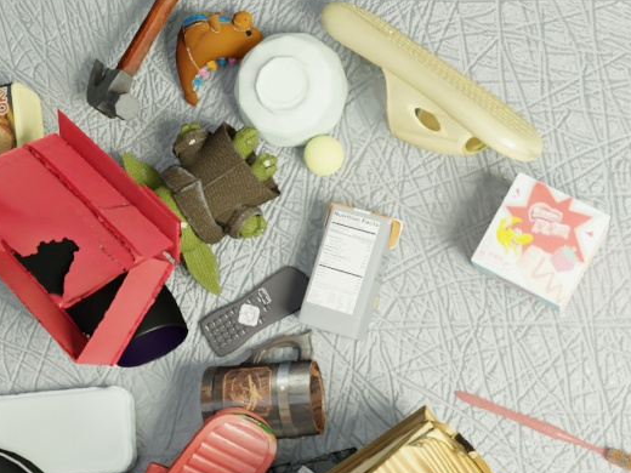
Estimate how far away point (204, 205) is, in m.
1.09
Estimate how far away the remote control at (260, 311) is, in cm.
114.3
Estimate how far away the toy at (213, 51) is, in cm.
116.4
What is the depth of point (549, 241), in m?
0.99
